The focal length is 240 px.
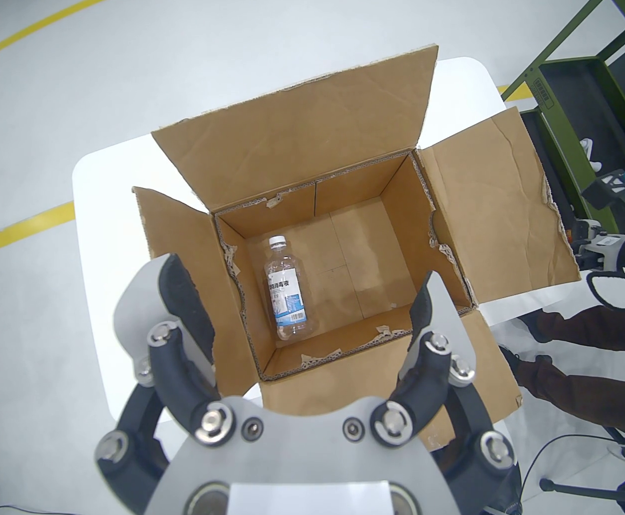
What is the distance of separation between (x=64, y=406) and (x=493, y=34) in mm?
3021

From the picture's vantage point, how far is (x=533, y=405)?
3.333 feet

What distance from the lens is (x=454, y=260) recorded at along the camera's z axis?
320 millimetres

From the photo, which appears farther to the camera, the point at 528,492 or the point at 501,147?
the point at 528,492

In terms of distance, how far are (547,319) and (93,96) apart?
245.7cm

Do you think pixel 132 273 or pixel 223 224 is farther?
pixel 132 273

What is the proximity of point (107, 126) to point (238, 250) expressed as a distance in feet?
4.563

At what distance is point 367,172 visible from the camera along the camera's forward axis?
1.178ft

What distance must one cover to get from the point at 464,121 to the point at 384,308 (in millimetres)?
454

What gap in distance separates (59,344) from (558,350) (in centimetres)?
234.9

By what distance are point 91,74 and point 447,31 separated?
2018 millimetres

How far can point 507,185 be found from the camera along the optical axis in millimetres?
294

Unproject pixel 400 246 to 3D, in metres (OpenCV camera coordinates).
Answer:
(0.172, -0.022, 0.469)

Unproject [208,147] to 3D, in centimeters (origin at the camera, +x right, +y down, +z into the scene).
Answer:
(-10.9, -11.5, 24.6)

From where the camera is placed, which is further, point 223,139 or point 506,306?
point 506,306

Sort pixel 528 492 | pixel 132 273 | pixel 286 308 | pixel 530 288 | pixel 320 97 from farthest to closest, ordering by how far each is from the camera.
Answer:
1. pixel 528 492
2. pixel 132 273
3. pixel 286 308
4. pixel 530 288
5. pixel 320 97

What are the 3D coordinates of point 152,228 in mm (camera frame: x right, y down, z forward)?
(-140, -26, 201)

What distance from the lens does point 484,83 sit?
53.6 cm

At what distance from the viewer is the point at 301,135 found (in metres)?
0.270

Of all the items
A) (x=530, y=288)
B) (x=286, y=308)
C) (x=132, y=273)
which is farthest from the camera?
(x=132, y=273)

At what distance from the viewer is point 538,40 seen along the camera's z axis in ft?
4.250

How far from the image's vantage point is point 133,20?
4.067ft

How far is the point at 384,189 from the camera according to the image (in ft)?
1.500
